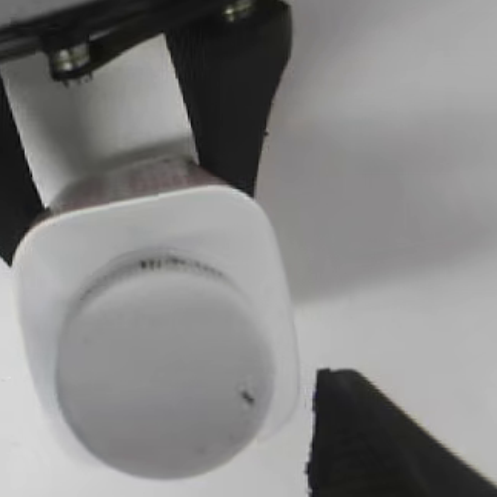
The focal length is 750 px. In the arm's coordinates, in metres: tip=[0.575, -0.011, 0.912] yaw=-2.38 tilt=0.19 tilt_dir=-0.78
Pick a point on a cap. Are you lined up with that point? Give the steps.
Cap: pixel (159, 370)
Where the gripper would land: (154, 405)
Gap right in the image ≈ 0.001 m
Gap up in the image ≈ 0.006 m
Image right, in the arm's axes = (cos(yaw), sin(yaw)) = (cos(-2.38), sin(-2.38)) = (-0.724, -0.690)
Image up, in the arm's axes = (-sin(yaw), cos(yaw)) = (0.690, -0.724)
Move = gap right × image right + gap up × image up = 0.001 × (-0.724, -0.690) + 0.006 × (0.690, -0.724) = (0.003, -0.005) m
Goal = tip + move = (0.575, -0.011) + (0.003, -0.005) = (0.578, -0.016) m
Length of the move = √(0.003² + (-0.005)²) = 0.006 m
Lined up (within 0.02 m)? 0.006 < 0.02, so yes
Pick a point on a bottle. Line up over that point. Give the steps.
Bottle: pixel (259, 260)
Where the gripper would land: (154, 405)
Gap right in the image ≈ 0.021 m
Gap up in the image ≈ 0.020 m
Image right, in the arm's axes = (cos(yaw), sin(yaw)) = (cos(-2.38), sin(-2.38)) = (-0.724, -0.690)
Image up, in the arm's axes = (-sin(yaw), cos(yaw)) = (0.690, -0.724)
Move = gap right × image right + gap up × image up = 0.021 × (-0.724, -0.690) + 0.020 × (0.690, -0.724) = (-0.001, -0.029) m
Goal = tip + move = (0.575, -0.011) + (-0.001, -0.029) = (0.574, -0.040) m
Length of the move = √((-0.001)² + (-0.029)²) = 0.029 m
Lined up to begin with (within 0.02 m)? 0.029 ≥ 0.02, so no
